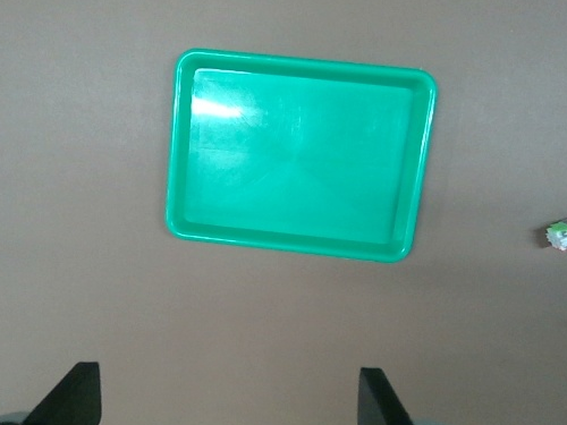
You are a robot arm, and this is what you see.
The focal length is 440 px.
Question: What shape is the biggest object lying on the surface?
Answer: Rectangular with rounded corners

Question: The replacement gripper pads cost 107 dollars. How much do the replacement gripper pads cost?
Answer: 107 dollars

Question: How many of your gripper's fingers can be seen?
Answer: Two gripper fingers can be seen.

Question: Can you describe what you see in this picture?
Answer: A shiny green plastic tray lies on a plain greyish-brown surface, with a small white and green item partly visible at the right edge and two dark gripper fingers at the bottom.

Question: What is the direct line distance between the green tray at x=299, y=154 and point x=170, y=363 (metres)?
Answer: 0.366 metres.

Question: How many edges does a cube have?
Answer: 12 edges

